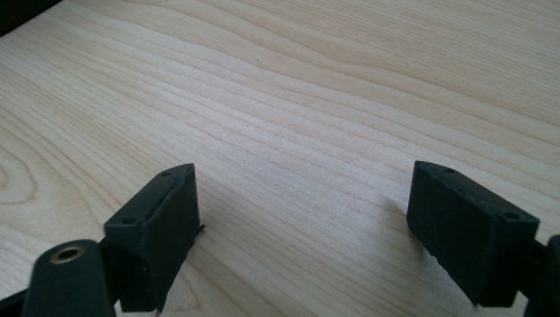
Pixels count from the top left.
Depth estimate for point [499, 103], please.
13.1 cm

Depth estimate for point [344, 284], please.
9.4 cm

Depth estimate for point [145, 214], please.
6.1 cm

